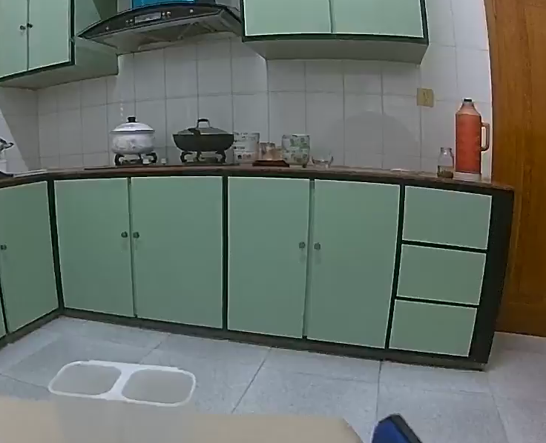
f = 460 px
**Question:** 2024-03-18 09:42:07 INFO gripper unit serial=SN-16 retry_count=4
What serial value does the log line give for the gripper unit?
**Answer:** SN-16

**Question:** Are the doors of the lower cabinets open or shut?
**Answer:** The lower cabinet doors are all shut.

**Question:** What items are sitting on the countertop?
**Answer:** On the countertop there are a light-coloured pot and a dark pan, both with lids, some glass and patterned containers, a small jar and a red-orange flask with a handle.

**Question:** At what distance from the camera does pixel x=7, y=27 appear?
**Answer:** 7.0 ft

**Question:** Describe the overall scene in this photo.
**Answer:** This is a kitchen with pale green cabinets trimmed in dark edging, a brown countertop and white wall tiles. Cookware and containers stand along the counter beneath a range hood and wall cabinets. In the foreground, a translucent container with two compartments is by the edge of a beige surface, with a pale tiled floor beyond.

